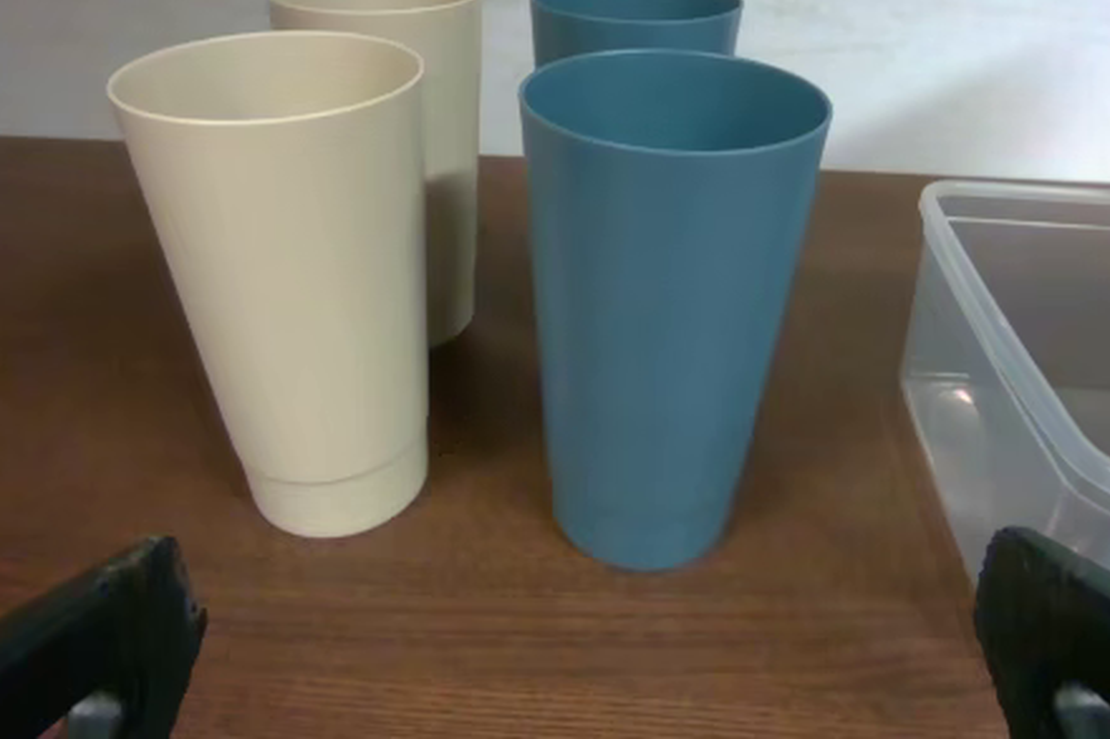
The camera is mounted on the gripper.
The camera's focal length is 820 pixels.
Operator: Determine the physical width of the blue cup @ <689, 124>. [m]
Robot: 0.074 metres
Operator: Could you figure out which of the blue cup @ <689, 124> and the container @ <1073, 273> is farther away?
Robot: the container
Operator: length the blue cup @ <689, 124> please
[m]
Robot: 0.179 metres
